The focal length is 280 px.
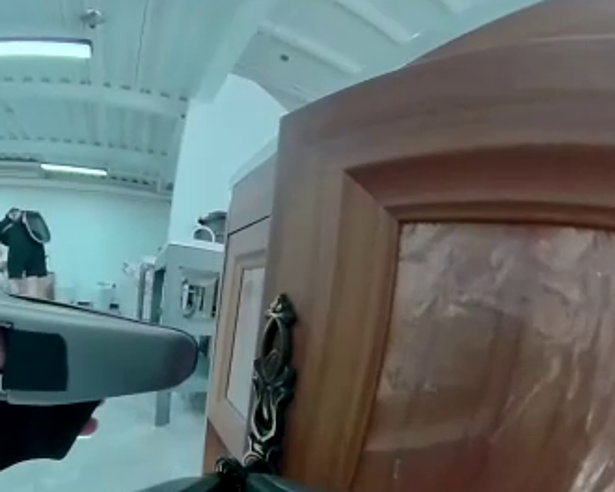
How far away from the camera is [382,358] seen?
9.8 cm

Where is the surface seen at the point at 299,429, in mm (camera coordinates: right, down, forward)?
(0, 70, 95)

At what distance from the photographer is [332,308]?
0.350 ft

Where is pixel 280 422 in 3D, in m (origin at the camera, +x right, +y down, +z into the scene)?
(-0.008, 0.069, 0.097)

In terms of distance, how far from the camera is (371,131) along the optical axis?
4.71 inches

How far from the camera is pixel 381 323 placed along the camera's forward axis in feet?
0.333

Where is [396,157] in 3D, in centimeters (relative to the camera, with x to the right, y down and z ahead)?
(3.4, -3.4, 11.2)

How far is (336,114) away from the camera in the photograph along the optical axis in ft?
0.425

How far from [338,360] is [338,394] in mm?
13

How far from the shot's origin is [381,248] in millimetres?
108

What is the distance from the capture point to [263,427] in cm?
9.8

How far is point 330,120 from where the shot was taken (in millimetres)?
130

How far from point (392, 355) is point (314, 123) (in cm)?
10.3

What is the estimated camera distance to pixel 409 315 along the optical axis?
0.102 m

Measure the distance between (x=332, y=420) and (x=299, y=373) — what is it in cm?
2.2
